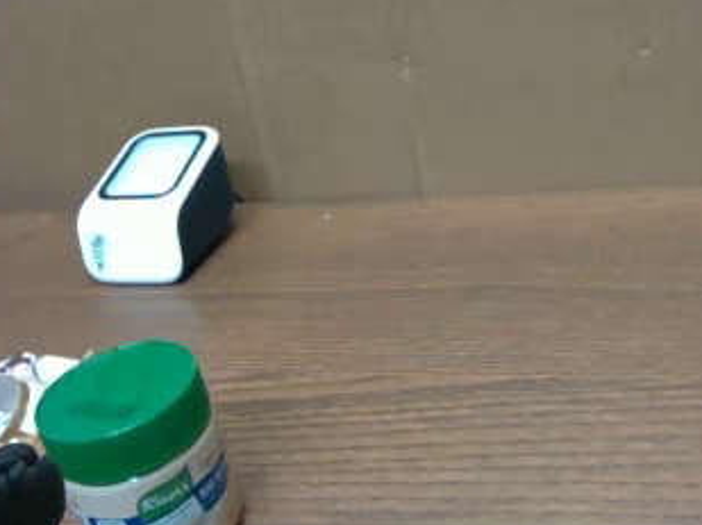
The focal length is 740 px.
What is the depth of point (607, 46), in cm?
57.9
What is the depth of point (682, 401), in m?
0.38
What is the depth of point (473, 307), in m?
0.48
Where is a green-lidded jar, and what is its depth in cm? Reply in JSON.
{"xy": [123, 410], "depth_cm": 29.2}
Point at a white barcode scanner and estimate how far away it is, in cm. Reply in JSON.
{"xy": [155, 217], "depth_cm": 55.6}
